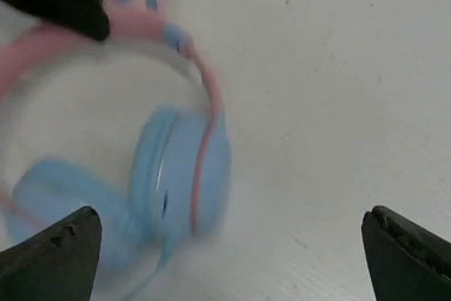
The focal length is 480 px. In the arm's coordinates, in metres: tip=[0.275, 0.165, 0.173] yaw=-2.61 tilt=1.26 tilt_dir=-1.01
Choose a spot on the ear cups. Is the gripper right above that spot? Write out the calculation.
Ear cups: at (171, 164)
Spot straight below the gripper: (248, 294)
Offset right in the image ~ -0.042 m
Offset up in the image ~ 0.065 m
Image right, in the arm's axes = (cos(yaw), sin(yaw)) = (cos(-2.61), sin(-2.61)) = (-0.862, -0.507)
Image up, in the arm's axes = (-sin(yaw), cos(yaw)) = (0.507, -0.862)
Move = offset right * image right + offset up * image up = -0.042 * (-0.862, -0.507) + 0.065 * (0.507, -0.862) = (0.069, -0.035) m
New position = tip + move = (0.275, 0.165) + (0.069, -0.035) = (0.344, 0.130) m
Length of the move = sqrt(0.069**2 + (-0.035)**2) = 0.077 m
Lined up (within 0.02 m)? 0.077 >= 0.02, so no
